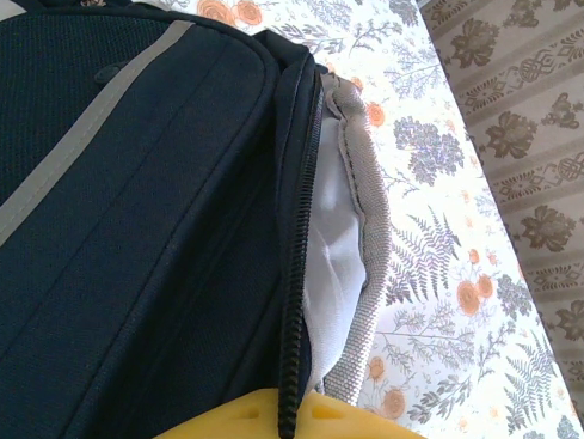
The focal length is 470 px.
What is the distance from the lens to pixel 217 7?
0.443 meters

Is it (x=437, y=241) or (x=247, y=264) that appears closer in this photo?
(x=247, y=264)

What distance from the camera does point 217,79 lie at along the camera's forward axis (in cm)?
15.4

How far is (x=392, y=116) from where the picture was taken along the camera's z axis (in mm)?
554

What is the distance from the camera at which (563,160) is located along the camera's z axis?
2.049 feet

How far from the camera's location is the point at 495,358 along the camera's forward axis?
1.797ft

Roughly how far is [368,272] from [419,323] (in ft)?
1.311

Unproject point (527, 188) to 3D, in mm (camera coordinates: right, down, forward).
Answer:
(332, -43, 667)

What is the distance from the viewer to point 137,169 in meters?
0.130

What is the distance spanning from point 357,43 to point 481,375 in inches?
16.00

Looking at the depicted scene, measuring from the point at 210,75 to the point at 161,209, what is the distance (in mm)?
55

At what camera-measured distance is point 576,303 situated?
2.138ft

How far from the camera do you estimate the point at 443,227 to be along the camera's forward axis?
555 mm

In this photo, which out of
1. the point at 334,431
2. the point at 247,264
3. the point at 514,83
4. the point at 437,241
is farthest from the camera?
the point at 514,83

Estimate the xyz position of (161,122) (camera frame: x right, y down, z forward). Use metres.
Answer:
(-0.039, -0.029, 0.140)

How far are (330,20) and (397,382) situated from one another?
395 mm

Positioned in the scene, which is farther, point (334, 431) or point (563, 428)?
point (563, 428)

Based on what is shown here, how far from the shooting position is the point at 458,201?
0.586 m

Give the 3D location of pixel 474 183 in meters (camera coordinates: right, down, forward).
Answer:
(0.240, -0.046, 0.620)

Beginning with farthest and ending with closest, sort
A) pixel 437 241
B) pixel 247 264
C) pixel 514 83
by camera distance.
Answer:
pixel 514 83
pixel 437 241
pixel 247 264

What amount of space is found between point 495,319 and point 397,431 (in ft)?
1.814

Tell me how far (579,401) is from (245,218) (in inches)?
29.44

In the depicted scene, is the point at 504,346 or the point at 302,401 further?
the point at 504,346
